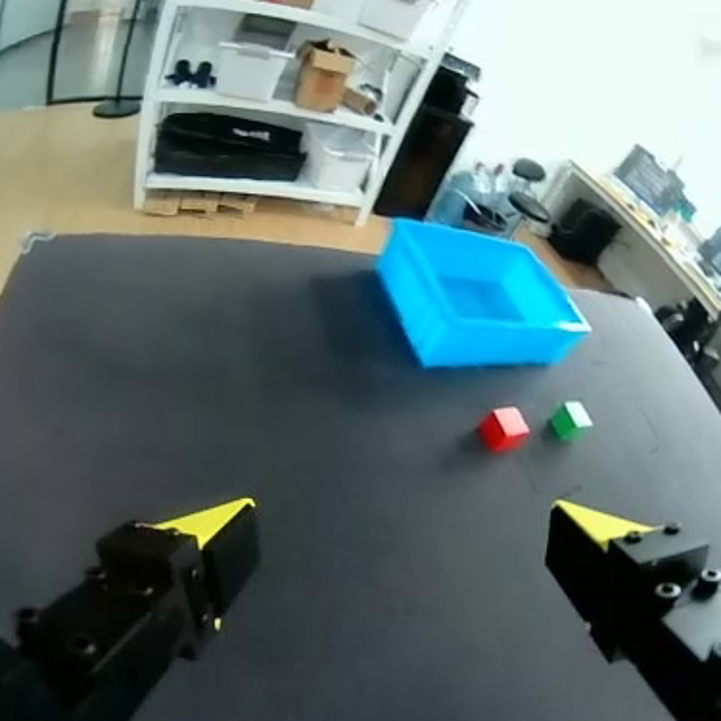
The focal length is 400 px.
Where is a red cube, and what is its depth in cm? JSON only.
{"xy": [503, 430], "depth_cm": 35.4}
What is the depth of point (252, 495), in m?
0.252
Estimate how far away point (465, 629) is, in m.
0.240
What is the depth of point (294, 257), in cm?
44.3
